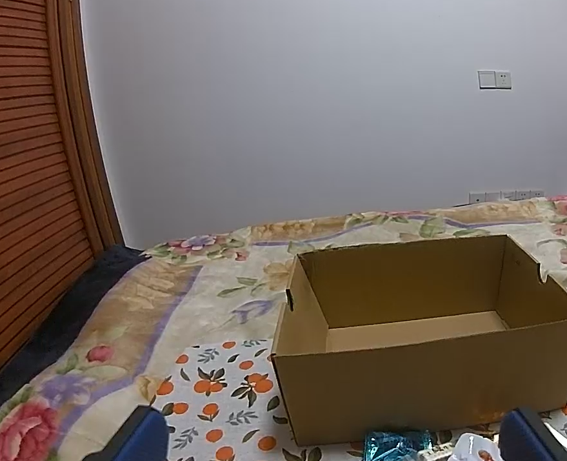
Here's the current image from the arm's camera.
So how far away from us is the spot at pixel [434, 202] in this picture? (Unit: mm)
In camera coordinates, the spot at pixel [434, 202] has a depth of 1866 millimetres.
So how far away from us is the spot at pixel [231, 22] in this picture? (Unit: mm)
In camera coordinates, the spot at pixel [231, 22] has a depth of 1704 millimetres.
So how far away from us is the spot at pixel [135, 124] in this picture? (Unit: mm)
In camera coordinates, the spot at pixel [135, 124] has a depth of 1889 millimetres.
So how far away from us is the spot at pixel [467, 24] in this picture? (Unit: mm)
In camera coordinates, the spot at pixel [467, 24] has a depth of 1580 millimetres.
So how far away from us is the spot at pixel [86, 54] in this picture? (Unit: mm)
In camera coordinates, the spot at pixel [86, 54] has a depth of 1789 millimetres.
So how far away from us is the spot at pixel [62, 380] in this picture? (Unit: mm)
In camera coordinates, the spot at pixel [62, 380] has a depth of 484 millimetres.
